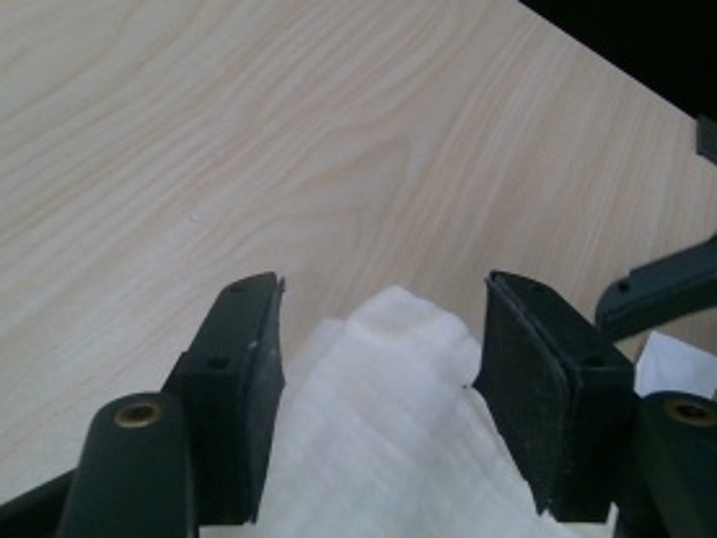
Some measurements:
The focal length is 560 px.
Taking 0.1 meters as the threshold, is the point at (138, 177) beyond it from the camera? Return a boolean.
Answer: true
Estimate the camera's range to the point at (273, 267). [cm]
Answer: 20.0 centimeters
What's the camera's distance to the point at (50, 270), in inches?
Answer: 6.7 inches
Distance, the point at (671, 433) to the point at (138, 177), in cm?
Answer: 18.6 centimeters
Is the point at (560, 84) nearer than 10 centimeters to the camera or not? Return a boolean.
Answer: false
